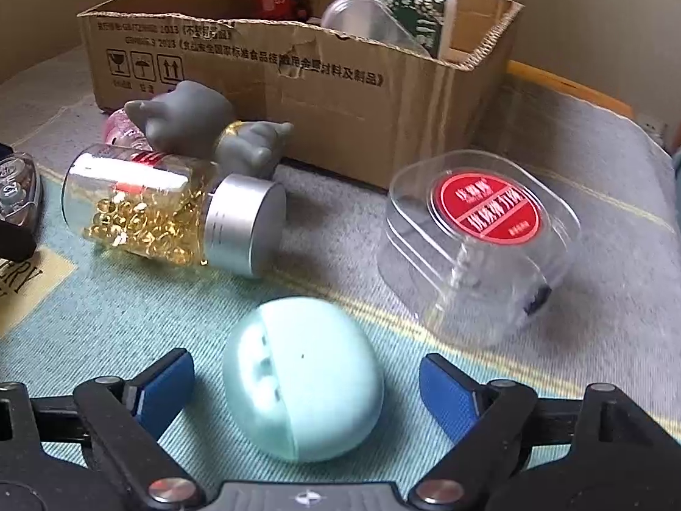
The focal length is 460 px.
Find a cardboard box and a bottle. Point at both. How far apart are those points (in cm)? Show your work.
Cardboard box: pixel (368, 106), depth ≈ 19.8 cm
Bottle: pixel (155, 206), depth ≈ 17.0 cm
Offset in the image plane ≈ 10.0 cm
Depth offset = 19.8 − 17.0 = 2.8 cm
Distance = √(offset in the image plane² + depth offset²) = √(10.0² + 2.8²) = 10.4 cm
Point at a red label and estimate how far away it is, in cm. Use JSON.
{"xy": [490, 208], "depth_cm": 16.6}
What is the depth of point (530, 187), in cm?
17.8
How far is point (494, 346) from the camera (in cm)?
16.8
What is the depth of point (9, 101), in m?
0.320
